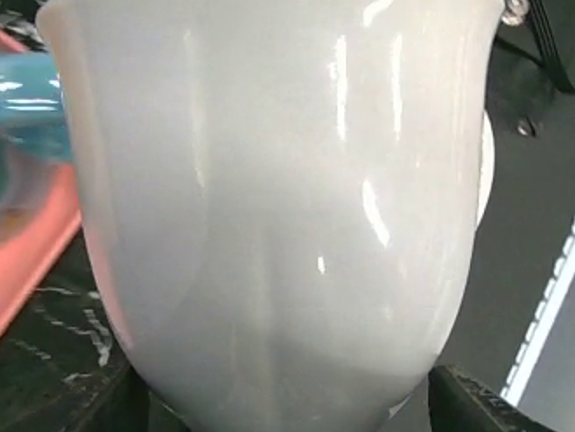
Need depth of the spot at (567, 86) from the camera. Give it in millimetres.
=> 314
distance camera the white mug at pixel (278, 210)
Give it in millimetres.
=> 95
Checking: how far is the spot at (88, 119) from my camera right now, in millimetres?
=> 104
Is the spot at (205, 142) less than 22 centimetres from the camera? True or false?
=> True
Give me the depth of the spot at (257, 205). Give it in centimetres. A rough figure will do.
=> 9
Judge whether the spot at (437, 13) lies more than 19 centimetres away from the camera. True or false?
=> False
